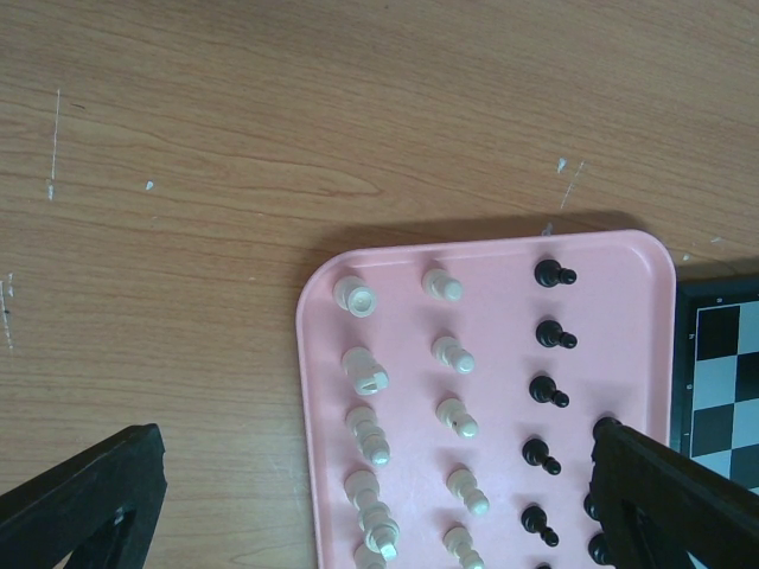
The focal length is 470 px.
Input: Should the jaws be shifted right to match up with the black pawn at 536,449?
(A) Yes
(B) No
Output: (A)
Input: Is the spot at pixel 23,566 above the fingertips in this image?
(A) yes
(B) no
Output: (B)
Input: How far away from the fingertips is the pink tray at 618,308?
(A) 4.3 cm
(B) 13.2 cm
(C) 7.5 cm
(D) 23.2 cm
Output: (D)
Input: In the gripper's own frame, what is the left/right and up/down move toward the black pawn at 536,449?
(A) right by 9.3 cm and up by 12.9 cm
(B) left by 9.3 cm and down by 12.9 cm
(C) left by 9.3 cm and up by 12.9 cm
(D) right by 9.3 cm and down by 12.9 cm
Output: (D)
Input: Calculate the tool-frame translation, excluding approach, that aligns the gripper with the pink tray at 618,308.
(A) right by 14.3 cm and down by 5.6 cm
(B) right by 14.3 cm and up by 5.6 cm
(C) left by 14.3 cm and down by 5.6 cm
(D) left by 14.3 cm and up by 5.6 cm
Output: (A)
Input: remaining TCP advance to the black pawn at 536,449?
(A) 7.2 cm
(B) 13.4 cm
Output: (B)
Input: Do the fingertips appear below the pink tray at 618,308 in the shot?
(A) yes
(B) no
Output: (A)
